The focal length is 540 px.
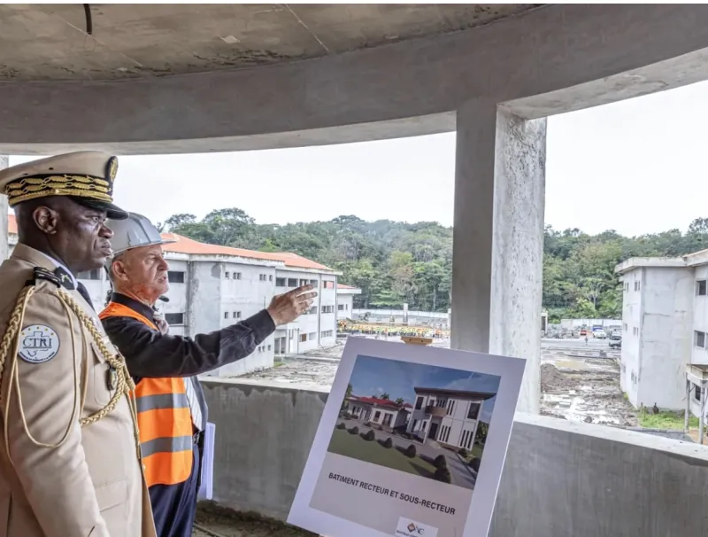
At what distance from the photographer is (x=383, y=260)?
2922 mm

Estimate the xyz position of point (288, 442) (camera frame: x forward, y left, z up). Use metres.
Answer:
(2.88, 0.35, -0.93)

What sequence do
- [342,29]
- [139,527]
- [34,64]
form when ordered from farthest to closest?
[34,64] → [342,29] → [139,527]

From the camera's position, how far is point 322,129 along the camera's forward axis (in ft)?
8.97

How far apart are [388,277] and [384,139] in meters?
0.74

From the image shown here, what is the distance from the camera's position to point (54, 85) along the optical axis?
3203 mm

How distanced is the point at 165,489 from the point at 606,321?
188 centimetres

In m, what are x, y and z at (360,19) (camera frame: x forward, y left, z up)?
(2.31, -0.03, 1.07)

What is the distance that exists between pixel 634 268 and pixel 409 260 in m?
1.06

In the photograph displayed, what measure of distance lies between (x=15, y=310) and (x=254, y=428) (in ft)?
6.68

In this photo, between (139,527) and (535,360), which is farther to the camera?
(535,360)

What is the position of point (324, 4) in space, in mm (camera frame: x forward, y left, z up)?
(2197, 122, 1079)

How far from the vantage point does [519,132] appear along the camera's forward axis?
2.39 metres

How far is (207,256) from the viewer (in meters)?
3.35

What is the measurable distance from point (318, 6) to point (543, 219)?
1368 mm

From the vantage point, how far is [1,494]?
1.12 meters

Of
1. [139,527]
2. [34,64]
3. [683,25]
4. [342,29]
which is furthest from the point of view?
[34,64]

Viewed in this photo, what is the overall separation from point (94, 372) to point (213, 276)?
7.04 feet

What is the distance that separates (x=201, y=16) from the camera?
2338 millimetres

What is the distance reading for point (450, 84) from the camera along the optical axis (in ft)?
7.79

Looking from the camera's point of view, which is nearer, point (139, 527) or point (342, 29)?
point (139, 527)

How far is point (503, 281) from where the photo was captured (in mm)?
2318

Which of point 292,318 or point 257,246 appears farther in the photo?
point 257,246
